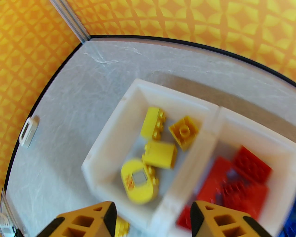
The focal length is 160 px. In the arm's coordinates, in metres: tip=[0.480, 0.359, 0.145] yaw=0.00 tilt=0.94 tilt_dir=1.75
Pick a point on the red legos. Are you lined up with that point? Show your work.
Red legos: pixel (240, 183)
Where the gripper would land if it went straight down: (165, 201)
Gap right in the image ≈ 0.096 m
Gap up in the image ≈ 0.011 m
Image right, in the arm's axes = (cos(yaw), sin(yaw)) = (cos(0.00), sin(0.00)) = (1.000, 0.000)
Image up, in the arm's axes = (-sin(yaw), cos(yaw)) = (0.000, 1.000)
Move = gap right * image right + gap up * image up = 0.096 * (1.000, 0.000) + 0.011 * (0.000, 1.000) = (0.096, 0.011) m
Target = tip + move = (0.480, 0.359) + (0.096, 0.011) = (0.576, 0.370) m
Length of the move = sqrt(0.096^2 + 0.011^2) = 0.097 m
Lined up (within 0.02 m)? 0.097 >= 0.02, so no
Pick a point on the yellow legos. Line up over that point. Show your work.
Yellow legos: pixel (159, 153)
Where the gripper would land if it went straight down: (165, 201)
Gap right in the image ≈ -0.013 m
Gap up in the image ≈ 0.063 m
Image right, in the arm's axes = (cos(yaw), sin(yaw)) = (cos(0.00), sin(0.00)) = (1.000, 0.000)
Image up, in the arm's axes = (-sin(yaw), cos(yaw)) = (0.000, 1.000)
Move = gap right * image right + gap up * image up = -0.013 * (1.000, 0.000) + 0.063 * (0.000, 1.000) = (-0.013, 0.063) m
Target = tip + move = (0.480, 0.359) + (-0.013, 0.063) = (0.467, 0.422) m
Length of the move = sqrt((-0.013)^2 + 0.063^2) = 0.064 m
Already lined up (within 0.02 m)? 0.064 >= 0.02, so no
